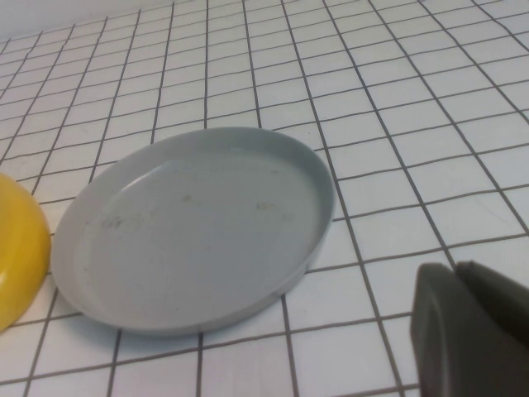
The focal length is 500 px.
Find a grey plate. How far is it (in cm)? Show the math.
Pixel: (199, 224)
Opposite edges: (56, 285), (332, 180)
Apparent span = sqrt((332 - 56)**2 + (285 - 180)**2) = 295 px
Real span ~ 18.6 cm
Depth = focal length * real span / apparent span = 500 * 18.6 / 295 = 31.5 cm
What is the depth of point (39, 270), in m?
0.325
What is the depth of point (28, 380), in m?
0.282
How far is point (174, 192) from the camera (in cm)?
37.8
